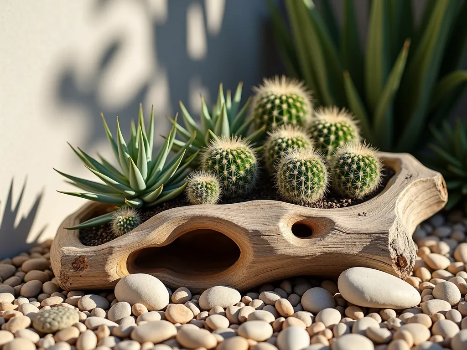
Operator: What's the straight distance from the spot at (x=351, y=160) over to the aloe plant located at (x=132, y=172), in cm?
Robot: 26.1
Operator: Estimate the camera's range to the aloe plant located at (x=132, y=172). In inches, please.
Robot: 30.3
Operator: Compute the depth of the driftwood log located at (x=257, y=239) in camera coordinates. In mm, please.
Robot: 739
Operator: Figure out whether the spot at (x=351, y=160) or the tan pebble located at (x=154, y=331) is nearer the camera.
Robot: tan pebble located at (x=154, y=331)
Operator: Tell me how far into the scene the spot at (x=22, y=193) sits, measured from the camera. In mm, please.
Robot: 857
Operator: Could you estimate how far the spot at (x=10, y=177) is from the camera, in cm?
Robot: 83.7
